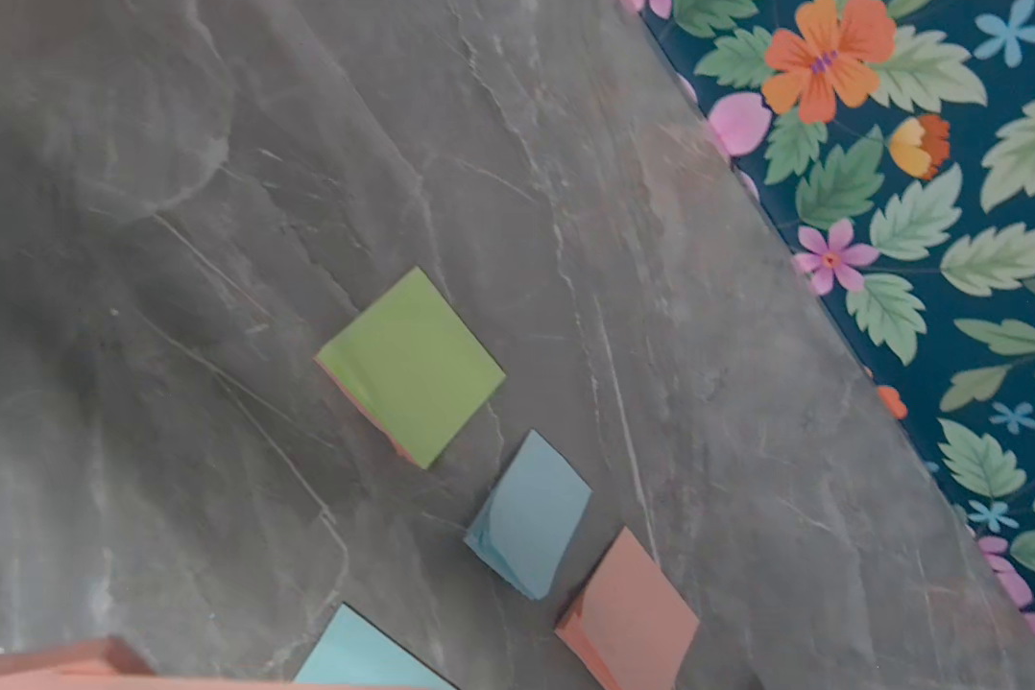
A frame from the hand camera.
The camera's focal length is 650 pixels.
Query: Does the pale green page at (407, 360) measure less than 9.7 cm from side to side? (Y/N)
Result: Y.
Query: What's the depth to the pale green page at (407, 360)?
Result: Relative to the camera, the pale green page at (407, 360) sits at a depth of 34.1 cm.
